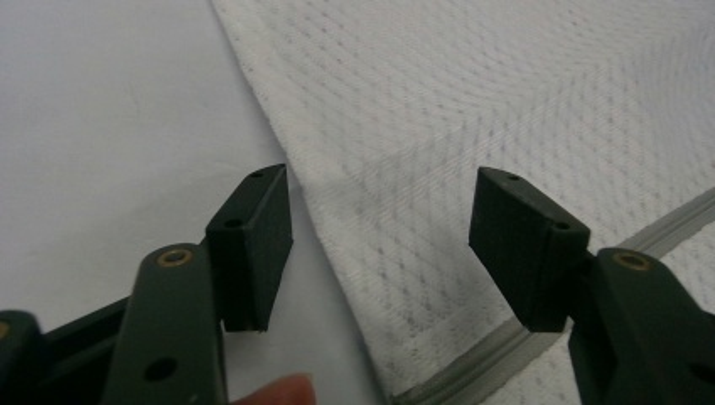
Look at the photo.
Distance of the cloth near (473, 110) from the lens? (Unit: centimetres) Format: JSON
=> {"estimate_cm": 13.5}
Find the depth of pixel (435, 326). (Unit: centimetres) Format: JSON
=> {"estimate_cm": 10.8}
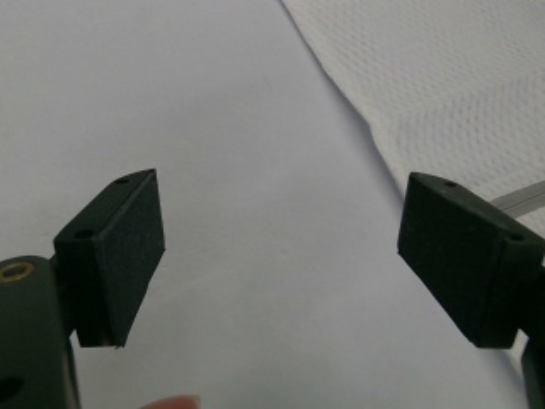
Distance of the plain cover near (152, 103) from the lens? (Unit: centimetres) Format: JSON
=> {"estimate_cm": 18.7}
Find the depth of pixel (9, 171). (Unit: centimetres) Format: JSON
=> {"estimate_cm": 15.9}
